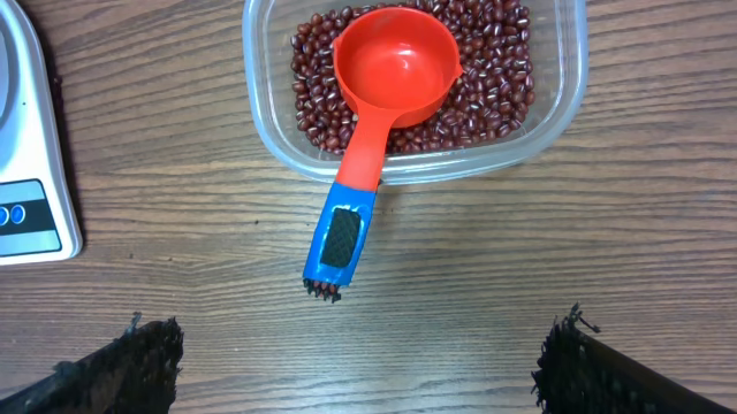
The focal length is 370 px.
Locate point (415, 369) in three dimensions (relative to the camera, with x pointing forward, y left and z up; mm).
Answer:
(263, -35, -116)

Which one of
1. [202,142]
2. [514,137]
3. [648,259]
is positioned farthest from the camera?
[202,142]

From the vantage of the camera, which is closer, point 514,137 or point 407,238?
point 514,137

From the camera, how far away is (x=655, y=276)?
23.5cm

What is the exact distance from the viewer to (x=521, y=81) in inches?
7.91

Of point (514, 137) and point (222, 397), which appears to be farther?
point (222, 397)

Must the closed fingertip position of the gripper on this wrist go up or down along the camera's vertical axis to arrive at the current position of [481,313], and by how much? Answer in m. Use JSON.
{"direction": "down", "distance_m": 0.038}

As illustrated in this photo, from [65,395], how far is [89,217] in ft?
0.931

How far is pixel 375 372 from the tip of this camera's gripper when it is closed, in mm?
193

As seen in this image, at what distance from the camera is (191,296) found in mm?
282

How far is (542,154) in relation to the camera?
0.778 ft

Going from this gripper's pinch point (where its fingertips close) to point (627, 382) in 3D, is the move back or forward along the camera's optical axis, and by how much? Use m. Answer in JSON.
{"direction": "back", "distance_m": 0.028}

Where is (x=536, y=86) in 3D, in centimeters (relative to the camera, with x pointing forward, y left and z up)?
(19.6, -9.0, 6.3)

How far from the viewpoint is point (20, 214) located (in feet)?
0.900

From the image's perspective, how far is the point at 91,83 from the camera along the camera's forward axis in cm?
27.7

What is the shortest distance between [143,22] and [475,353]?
332 mm

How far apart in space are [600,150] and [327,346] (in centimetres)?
22.5

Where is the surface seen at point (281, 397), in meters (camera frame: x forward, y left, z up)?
(0.280, 0.063, -0.145)

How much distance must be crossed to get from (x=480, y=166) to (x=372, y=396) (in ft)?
0.618

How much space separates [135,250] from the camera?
285 millimetres

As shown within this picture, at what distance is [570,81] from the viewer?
0.166 metres

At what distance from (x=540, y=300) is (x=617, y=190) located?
3.35 inches

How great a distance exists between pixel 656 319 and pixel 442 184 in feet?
0.529

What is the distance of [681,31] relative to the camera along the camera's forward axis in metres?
0.221

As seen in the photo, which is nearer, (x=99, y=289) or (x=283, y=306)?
(x=283, y=306)

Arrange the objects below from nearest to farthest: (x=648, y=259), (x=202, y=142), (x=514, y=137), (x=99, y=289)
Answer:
1. (x=514, y=137)
2. (x=648, y=259)
3. (x=202, y=142)
4. (x=99, y=289)

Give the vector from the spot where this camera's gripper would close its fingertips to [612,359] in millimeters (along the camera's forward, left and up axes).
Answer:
(-22, -48, 5)
